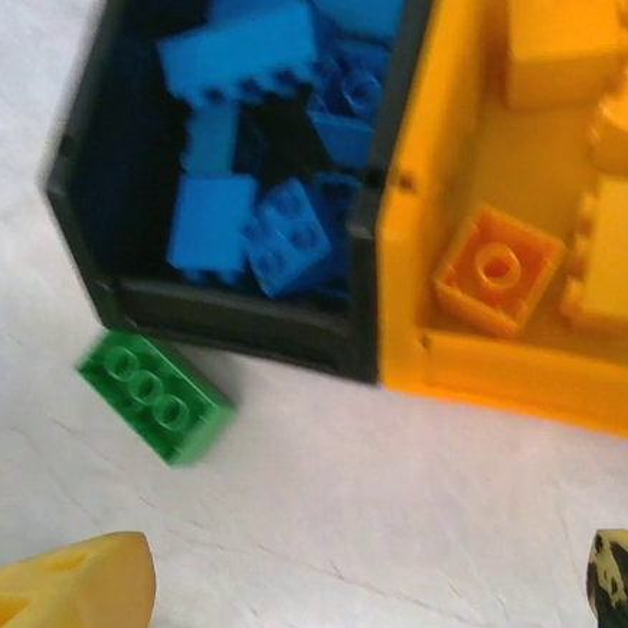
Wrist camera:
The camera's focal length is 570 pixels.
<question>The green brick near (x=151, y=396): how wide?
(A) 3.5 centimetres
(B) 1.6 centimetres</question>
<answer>A</answer>
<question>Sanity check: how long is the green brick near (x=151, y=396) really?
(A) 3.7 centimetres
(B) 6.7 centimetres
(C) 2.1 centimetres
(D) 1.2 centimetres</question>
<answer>B</answer>
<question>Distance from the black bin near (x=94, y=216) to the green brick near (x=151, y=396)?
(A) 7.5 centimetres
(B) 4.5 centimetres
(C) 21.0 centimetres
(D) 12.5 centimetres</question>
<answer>A</answer>
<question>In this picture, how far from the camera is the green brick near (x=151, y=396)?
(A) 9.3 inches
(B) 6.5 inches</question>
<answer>A</answer>
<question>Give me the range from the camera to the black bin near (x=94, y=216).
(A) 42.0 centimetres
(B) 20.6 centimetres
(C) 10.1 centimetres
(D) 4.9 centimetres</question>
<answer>B</answer>
